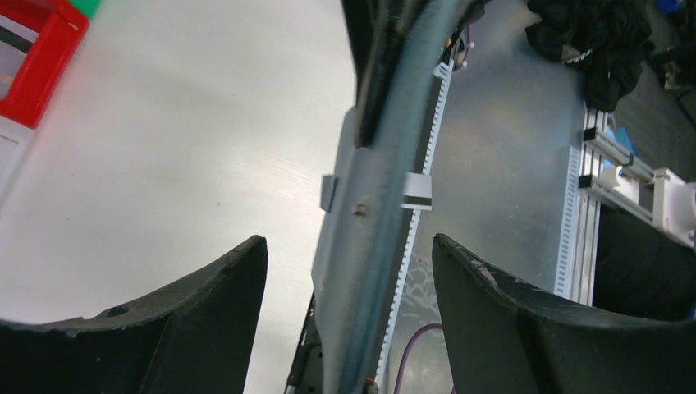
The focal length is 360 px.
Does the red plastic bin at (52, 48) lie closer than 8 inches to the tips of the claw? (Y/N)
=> N
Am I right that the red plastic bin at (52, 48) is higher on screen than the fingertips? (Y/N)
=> Y
